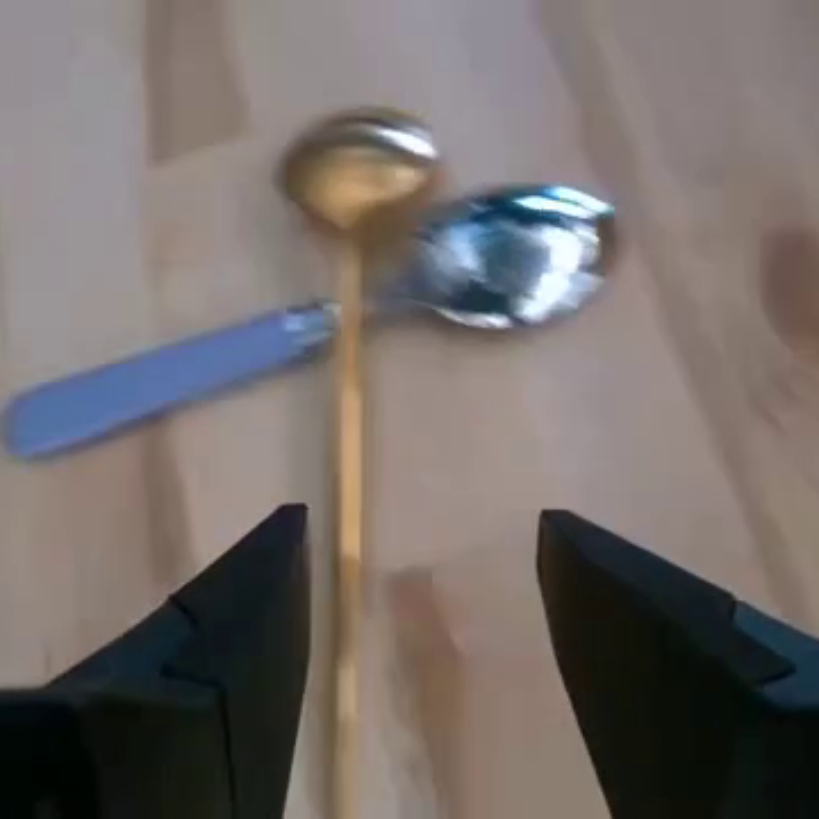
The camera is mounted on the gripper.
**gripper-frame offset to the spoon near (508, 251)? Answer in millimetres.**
Right 22 millimetres, up 29 millimetres, forward 83 millimetres.

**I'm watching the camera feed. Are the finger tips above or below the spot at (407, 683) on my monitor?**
Above.

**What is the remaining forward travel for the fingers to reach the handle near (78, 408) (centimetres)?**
8.6 centimetres.

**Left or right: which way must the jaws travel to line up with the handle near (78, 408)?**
Left.

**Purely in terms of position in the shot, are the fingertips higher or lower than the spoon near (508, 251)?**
Lower.

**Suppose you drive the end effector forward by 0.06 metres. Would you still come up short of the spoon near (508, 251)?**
Yes.

